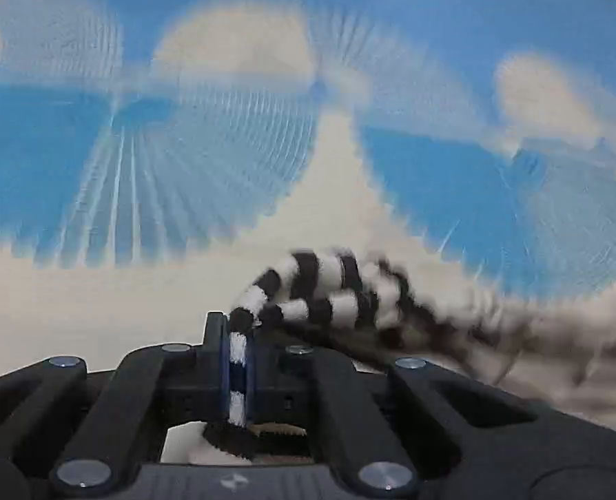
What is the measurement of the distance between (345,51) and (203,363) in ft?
1.227

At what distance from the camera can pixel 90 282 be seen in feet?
0.781

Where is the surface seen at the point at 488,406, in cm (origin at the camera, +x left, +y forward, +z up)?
(-3.2, 8.4, -2.8)

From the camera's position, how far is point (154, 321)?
9.25 inches

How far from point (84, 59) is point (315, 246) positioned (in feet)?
0.737

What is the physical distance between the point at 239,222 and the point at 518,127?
273 millimetres

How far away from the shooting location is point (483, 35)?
0.508 m

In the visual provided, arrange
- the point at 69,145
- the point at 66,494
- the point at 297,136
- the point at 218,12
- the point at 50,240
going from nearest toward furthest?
the point at 66,494, the point at 50,240, the point at 69,145, the point at 297,136, the point at 218,12

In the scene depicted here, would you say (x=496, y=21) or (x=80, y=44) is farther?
(x=496, y=21)

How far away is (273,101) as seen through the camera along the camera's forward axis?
353 millimetres

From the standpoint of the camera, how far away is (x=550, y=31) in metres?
0.575

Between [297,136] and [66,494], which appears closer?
[66,494]

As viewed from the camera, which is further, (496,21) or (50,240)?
(496,21)

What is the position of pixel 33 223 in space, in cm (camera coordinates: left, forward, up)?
(14.7, 24.7, 1.2)

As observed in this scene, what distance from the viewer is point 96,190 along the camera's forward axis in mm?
271

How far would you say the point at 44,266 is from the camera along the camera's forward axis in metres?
0.236

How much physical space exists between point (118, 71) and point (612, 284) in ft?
1.292

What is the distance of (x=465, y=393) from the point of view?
8.9 centimetres

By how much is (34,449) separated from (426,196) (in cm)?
30.1

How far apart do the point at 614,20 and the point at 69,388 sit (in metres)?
0.938

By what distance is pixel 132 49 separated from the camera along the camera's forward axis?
355 mm

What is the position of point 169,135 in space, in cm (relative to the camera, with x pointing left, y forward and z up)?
(8.7, 31.0, 7.2)

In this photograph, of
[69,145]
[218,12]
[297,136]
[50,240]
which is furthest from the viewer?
[218,12]
